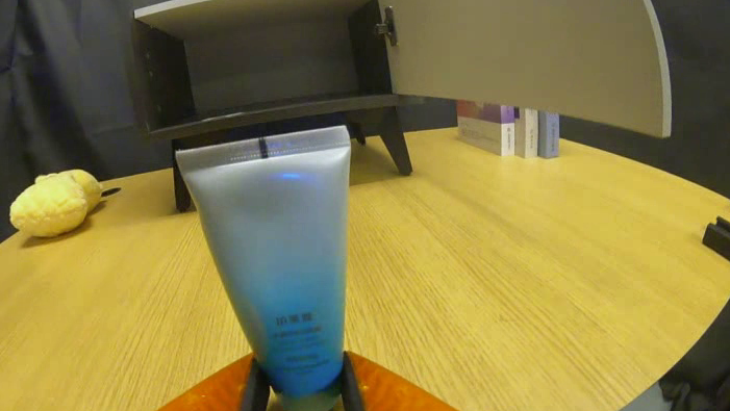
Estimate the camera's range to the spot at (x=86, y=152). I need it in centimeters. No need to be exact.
roughly 67 centimeters

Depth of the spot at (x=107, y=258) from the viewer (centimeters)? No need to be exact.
roughly 29 centimeters

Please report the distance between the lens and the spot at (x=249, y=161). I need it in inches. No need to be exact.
roughly 3 inches

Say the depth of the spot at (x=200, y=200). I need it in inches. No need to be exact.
roughly 3 inches

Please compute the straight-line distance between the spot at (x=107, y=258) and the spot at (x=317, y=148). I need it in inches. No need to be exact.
roughly 14 inches

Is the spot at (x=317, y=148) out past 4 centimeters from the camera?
yes

